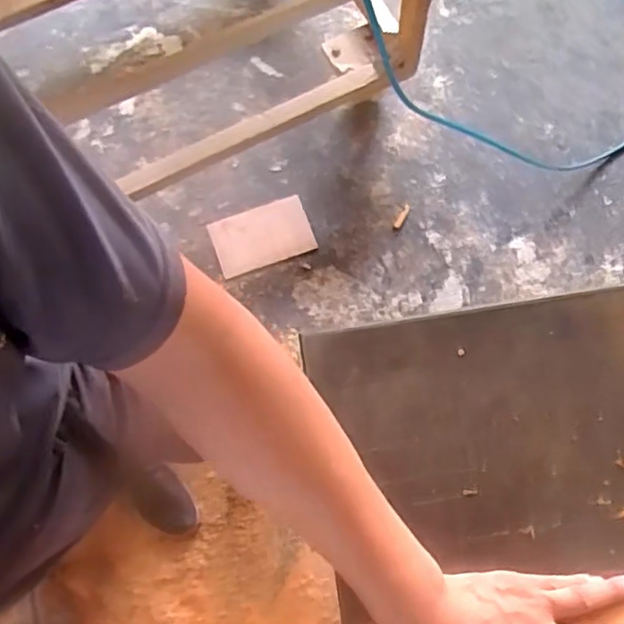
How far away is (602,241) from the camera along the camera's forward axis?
156.1 cm

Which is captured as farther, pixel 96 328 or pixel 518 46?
pixel 518 46

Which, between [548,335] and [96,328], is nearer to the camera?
[96,328]

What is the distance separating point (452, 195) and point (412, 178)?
0.11 meters

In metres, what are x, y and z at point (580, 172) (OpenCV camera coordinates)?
(0.671, -0.338, 1.547)

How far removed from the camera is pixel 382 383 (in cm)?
51.4

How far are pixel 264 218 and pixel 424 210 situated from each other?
39.1 cm

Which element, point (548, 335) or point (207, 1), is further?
point (207, 1)

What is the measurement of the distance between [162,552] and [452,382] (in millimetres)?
1043

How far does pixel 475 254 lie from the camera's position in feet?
5.07

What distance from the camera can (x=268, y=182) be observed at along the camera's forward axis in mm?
1635

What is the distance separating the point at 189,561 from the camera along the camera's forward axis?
1.34 metres

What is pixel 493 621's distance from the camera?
413 mm

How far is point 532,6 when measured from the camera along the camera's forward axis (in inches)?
67.36

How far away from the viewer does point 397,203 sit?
1562 millimetres

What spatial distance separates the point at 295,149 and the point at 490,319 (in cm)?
123.5

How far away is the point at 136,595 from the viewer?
1.32 meters

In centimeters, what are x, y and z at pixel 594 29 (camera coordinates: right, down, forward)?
(74.9, -73.7, 165.7)

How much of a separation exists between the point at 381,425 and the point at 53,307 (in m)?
0.29

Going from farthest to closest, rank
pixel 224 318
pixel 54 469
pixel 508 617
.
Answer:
pixel 54 469
pixel 508 617
pixel 224 318

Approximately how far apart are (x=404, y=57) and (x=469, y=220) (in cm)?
40.3

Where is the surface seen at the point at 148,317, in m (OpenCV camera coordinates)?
(-0.081, 0.004, 0.331)

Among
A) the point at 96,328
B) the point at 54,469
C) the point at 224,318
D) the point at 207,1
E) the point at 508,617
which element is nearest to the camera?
the point at 96,328
